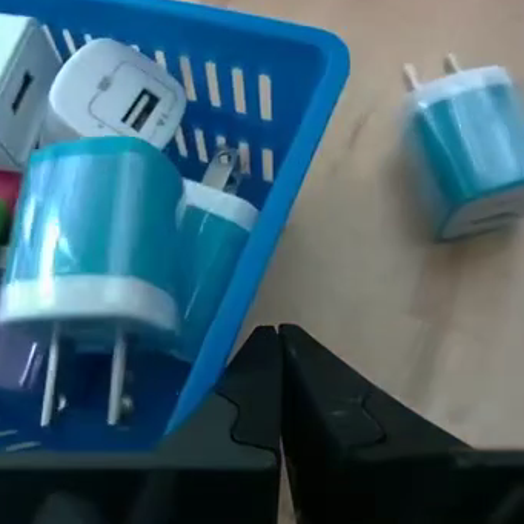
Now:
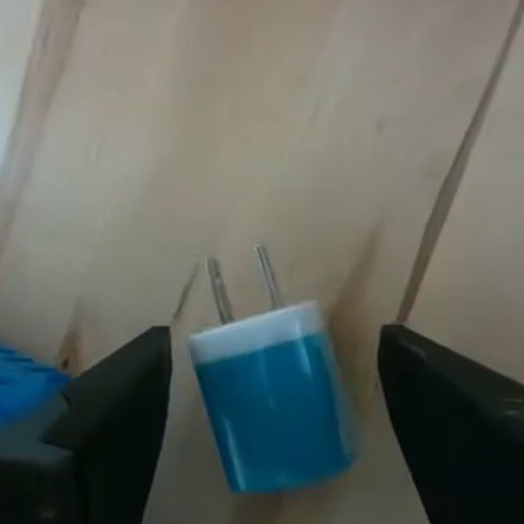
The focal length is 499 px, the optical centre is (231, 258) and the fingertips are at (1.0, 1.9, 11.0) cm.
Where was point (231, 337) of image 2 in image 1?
[433, 90]
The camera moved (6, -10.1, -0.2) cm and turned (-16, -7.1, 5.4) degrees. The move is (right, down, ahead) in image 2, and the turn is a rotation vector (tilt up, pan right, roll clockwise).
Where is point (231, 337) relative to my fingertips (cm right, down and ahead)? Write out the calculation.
Same point in image 1: (433, 90)
Lens distortion: small
With the camera's turn undone = (433, 90) rotated by (16, 7.1, -5.4) degrees = (522, -133)
Disparity in y = -133 − 337 = -470 px
Pixels from centre = -133 − 258 = -391 px
Depth = (focal length × move down − pixels from centre × move ahead) / disparity = (499 × (-10.1) − (-391) × (-0.2)) / (-470) = (-5039.9 − 78.2) / (-470) = -5118.1 / (-470) = 10.9 cm
Right of the camera = (x − centre x) × depth / focal length = (231 − 231) × 10.9 / 499 = 0.0 cm
Down from the camera = (y − centre y) × depth / focal length = (337 − 258) × 10.9 / 499 = 1.7 cm
From the fingertips = (right, down, depth) − fingertips = (0.0, 1.7, 10.9) − (1.0, 1.9, 11.0) = (-1.0, -0.2, -0.1) cm
Between the fingers? yes
